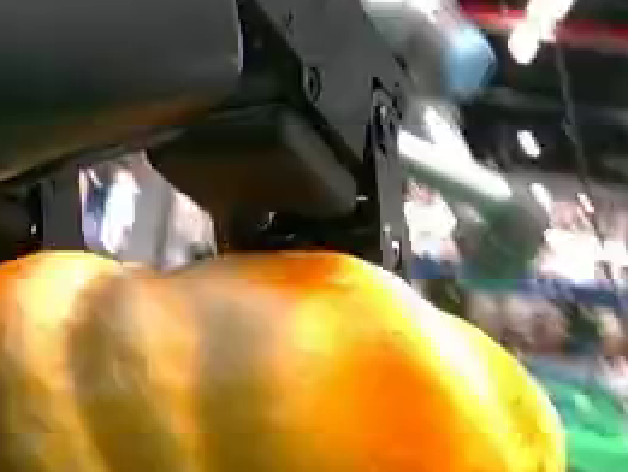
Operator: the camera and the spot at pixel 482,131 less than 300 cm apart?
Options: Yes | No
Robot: No
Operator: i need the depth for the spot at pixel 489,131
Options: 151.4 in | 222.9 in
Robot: 222.9 in
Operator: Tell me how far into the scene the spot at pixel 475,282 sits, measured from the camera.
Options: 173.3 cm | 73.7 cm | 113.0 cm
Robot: 173.3 cm
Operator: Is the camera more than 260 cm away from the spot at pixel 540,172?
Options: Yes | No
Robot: Yes
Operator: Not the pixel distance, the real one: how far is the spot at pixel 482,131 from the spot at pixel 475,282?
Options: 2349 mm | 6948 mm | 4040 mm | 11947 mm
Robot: 4040 mm
